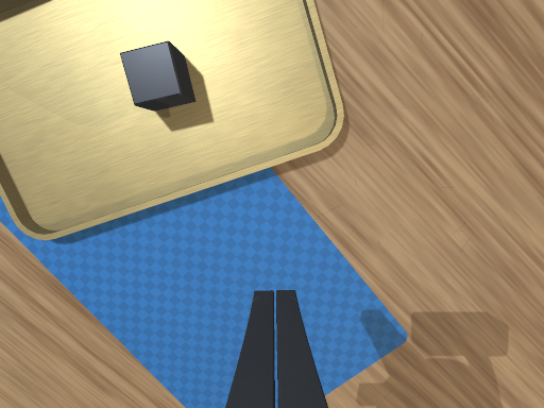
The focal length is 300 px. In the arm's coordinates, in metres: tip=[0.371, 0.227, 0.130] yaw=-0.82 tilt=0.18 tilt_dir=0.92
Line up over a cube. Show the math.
Cube: at (157, 77)
Spot straight below the gripper: (279, 210)
Error right in the image ≈ -0.081 m
Error up in the image ≈ 0.101 m
Image right, in the arm's axes = (cos(yaw), sin(yaw)) = (cos(-0.82), sin(-0.82)) = (0.682, -0.731)
Image up, in the arm's axes = (-sin(yaw), cos(yaw)) = (0.731, 0.682)
Move = error right × image right + error up × image up = -0.081 × (0.682, -0.731) + 0.101 × (0.731, 0.682) = (0.019, 0.128) m
Goal = tip + move = (0.371, 0.227) + (0.019, 0.128) = (0.390, 0.355) m
Length of the move = √(0.019² + 0.128²) = 0.129 m
Already lined up (within 0.02 m)? 0.129 ≥ 0.02, so no
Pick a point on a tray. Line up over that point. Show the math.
Tray: at (139, 153)
Spot straight below the gripper: (279, 210)
Error right in the image ≈ -0.115 m
Error up in the image ≈ 0.050 m
Image right, in the arm's axes = (cos(yaw), sin(yaw)) = (cos(-0.82), sin(-0.82)) = (0.682, -0.731)
Image up, in the arm's axes = (-sin(yaw), cos(yaw)) = (0.731, 0.682)
Move = error right × image right + error up × image up = -0.115 × (0.682, -0.731) + 0.050 × (0.731, 0.682) = (-0.042, 0.118) m
Goal = tip + move = (0.371, 0.227) + (-0.042, 0.118) = (0.329, 0.345) m
Length of the move = √((-0.042)² + 0.118²) = 0.125 m
Already lined up (within 0.02 m)? 0.125 ≥ 0.02, so no
